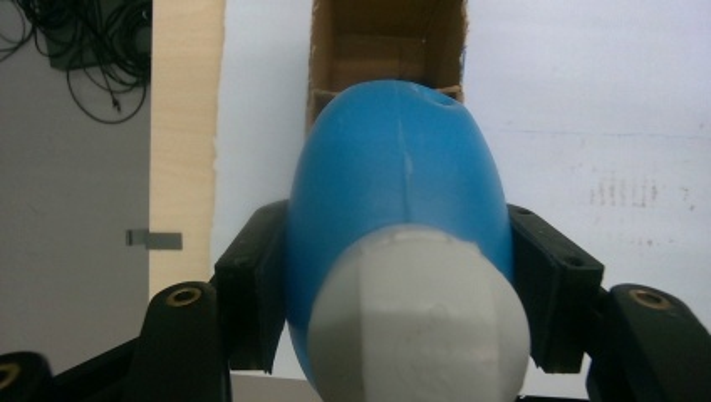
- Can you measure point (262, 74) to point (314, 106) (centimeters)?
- 20.7 cm
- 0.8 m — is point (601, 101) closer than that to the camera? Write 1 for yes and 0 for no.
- 1
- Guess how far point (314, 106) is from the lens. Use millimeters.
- 233 mm
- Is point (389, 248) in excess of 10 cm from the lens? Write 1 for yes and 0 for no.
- 0
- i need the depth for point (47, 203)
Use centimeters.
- 112.0 cm
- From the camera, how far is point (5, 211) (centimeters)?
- 112.3 cm
